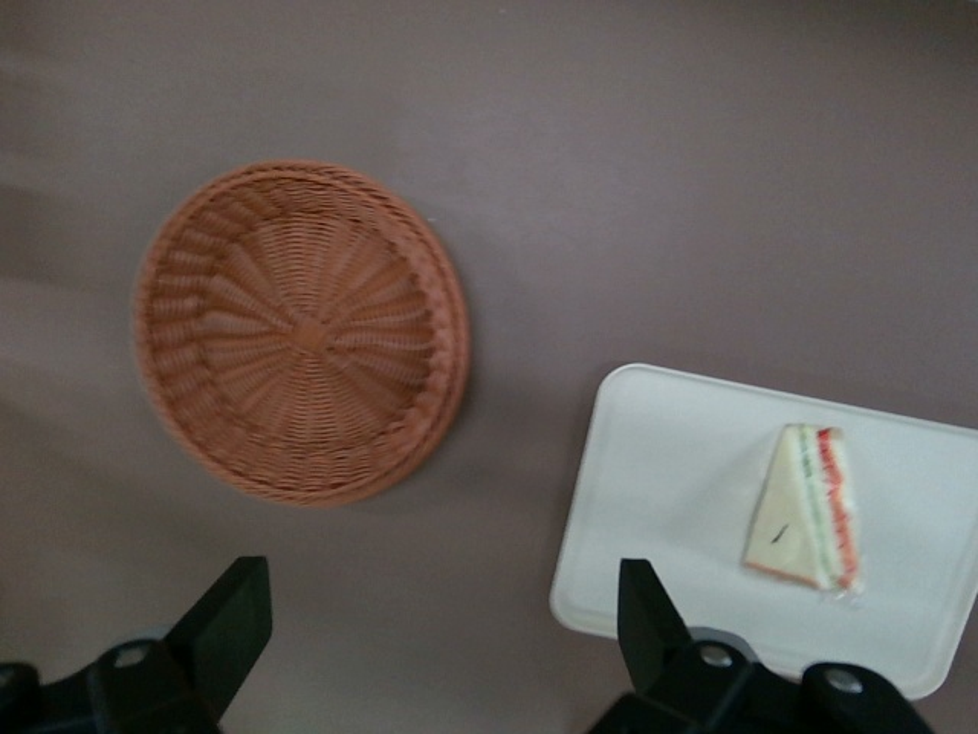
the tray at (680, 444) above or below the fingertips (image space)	above
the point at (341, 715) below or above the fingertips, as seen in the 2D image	below
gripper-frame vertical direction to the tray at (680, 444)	down
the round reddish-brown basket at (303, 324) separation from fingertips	0.415 meters
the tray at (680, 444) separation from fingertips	0.419 meters
